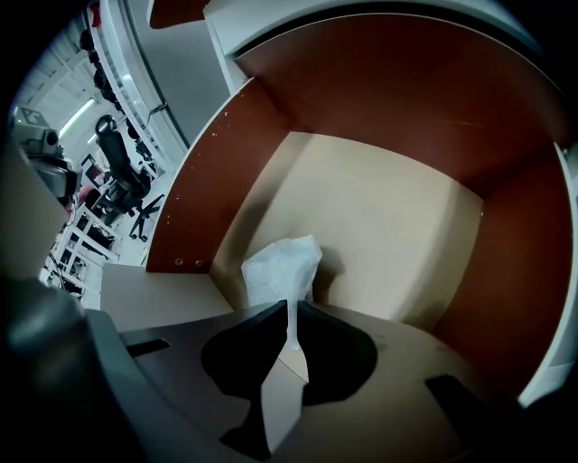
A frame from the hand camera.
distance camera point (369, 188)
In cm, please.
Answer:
13.3 cm
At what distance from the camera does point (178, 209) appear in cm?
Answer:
13.9 cm
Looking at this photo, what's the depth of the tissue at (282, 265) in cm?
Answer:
13.5 cm
